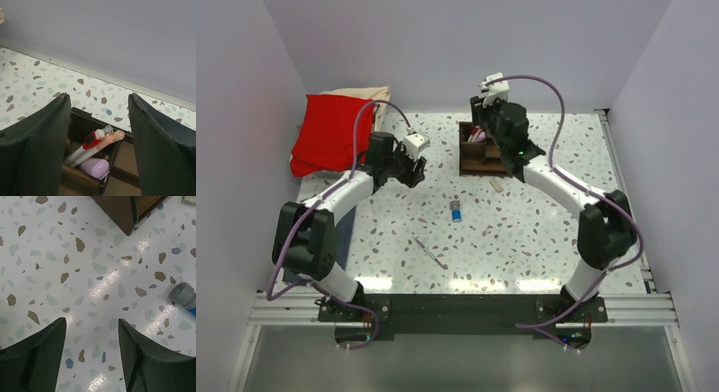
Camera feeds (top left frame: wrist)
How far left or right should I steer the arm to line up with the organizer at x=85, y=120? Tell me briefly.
Should be 20 mm to the left.

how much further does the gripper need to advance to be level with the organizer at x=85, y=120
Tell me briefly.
Estimated 59 mm.

